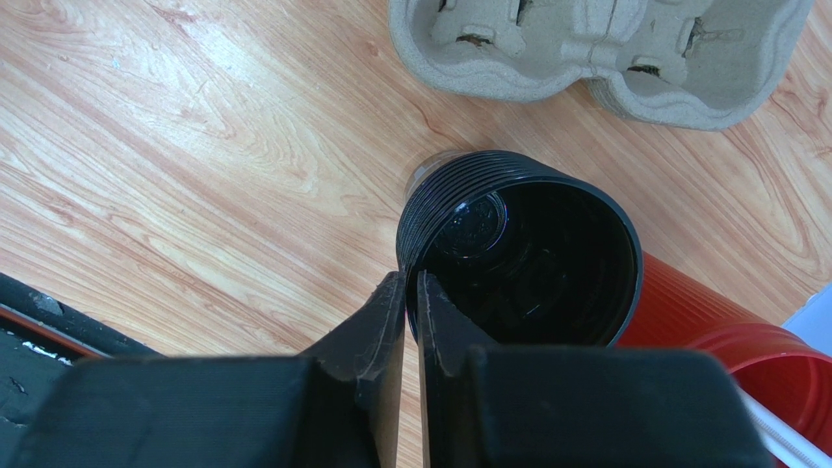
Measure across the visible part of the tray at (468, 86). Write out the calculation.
Physical span ≈ 20.4 cm
Edges: (405, 65), (787, 65)
Apparent span = 787 - 405 = 382 px
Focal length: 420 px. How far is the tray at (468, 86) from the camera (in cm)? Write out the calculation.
Distance from the camera = focal length * physical span / apparent span = 420 * 20.4 / 382 = 22.4 cm
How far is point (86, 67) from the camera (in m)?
0.24
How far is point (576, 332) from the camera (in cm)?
17.9
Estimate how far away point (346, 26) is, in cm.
24.9
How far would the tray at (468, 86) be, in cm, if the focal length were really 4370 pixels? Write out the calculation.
Distance from the camera = focal length * physical span / apparent span = 4370 * 20.4 / 382 = 233.4 cm
